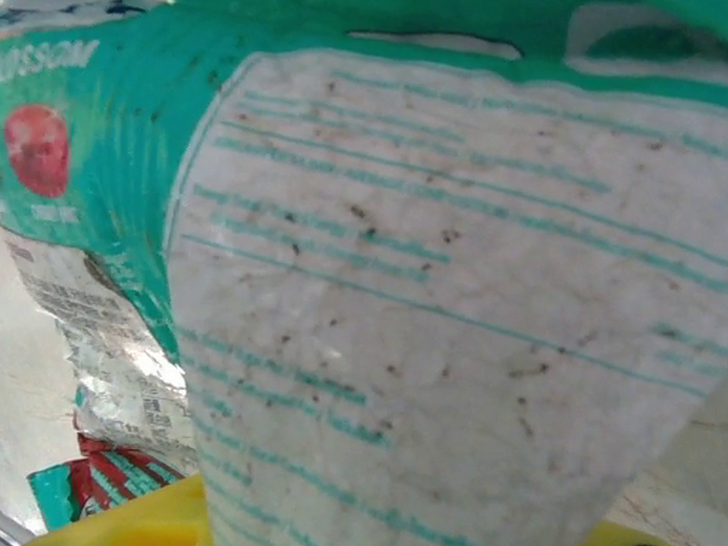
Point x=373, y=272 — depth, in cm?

5.1

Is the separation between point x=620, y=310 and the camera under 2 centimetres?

no

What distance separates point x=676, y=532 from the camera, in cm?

9.5

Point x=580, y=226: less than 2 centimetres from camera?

no

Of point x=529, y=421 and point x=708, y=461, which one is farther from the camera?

point x=708, y=461

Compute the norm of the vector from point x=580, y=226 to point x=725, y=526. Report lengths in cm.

7.1

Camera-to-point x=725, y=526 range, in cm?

9.1

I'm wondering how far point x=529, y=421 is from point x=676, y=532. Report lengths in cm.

6.8

